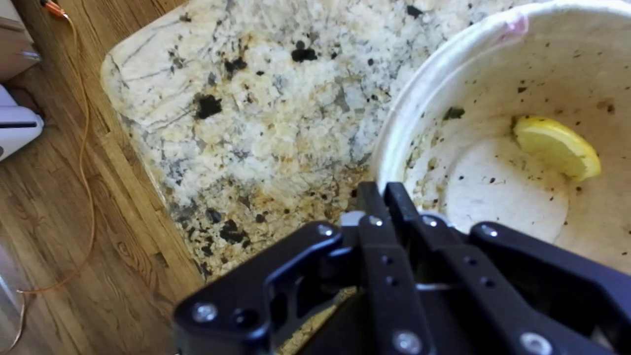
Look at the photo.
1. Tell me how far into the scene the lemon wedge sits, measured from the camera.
Estimated at 20.4 cm.
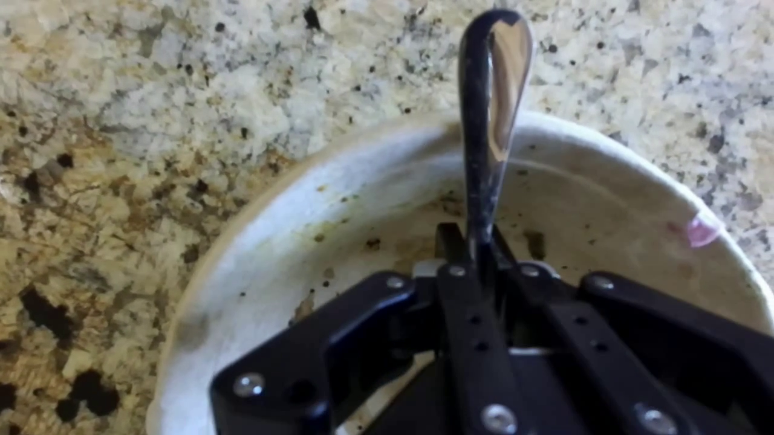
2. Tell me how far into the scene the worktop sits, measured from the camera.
Estimated at 20.0 cm.
